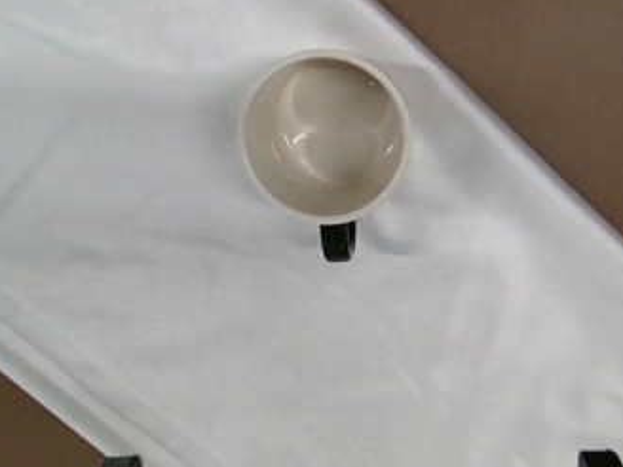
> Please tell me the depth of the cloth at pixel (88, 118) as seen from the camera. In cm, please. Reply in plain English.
From the viewpoint of this photo, the cloth at pixel (88, 118) is 47.3 centimetres away.
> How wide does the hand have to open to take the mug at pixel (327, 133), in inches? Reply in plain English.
From the image, the width of the mug at pixel (327, 133) is estimated at 4.0 inches.
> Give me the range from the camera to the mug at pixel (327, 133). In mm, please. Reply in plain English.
In this image, the depth of the mug at pixel (327, 133) is roughly 468 millimetres.
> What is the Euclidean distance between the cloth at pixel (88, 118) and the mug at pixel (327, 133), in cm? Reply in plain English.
The direct distance between the cloth at pixel (88, 118) and the mug at pixel (327, 133) works out to 15.6 centimetres.
